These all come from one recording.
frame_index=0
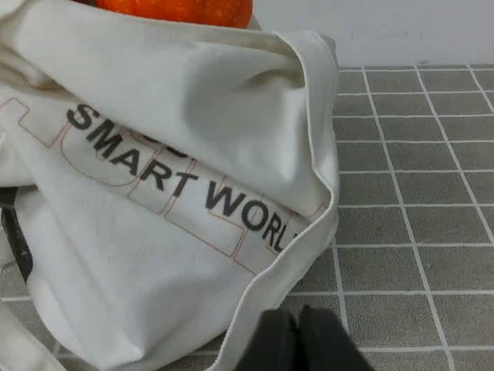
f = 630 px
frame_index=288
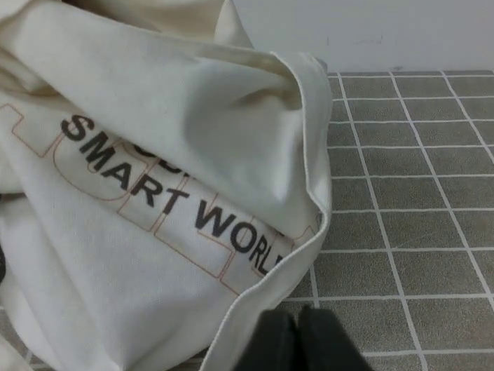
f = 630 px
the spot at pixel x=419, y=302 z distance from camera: 325 millimeters
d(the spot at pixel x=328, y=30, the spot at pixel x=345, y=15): 19 millimeters
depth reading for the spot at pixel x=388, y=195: 406 millimeters
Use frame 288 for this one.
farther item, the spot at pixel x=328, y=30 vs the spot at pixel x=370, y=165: the spot at pixel x=328, y=30
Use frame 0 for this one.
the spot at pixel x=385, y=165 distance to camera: 429 millimeters
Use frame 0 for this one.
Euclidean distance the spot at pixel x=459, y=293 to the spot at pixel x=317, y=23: 302 millimeters
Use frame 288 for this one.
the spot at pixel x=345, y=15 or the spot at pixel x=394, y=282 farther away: the spot at pixel x=345, y=15
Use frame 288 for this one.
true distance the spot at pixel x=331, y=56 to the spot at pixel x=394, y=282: 274 millimeters
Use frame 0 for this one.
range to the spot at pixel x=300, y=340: 100 millimeters
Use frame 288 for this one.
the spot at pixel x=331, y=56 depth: 557 millimeters
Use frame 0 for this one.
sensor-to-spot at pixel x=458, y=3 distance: 520 millimeters
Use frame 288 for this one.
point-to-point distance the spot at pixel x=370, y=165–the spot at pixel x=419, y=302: 133 millimeters
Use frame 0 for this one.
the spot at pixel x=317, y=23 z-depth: 550 millimeters
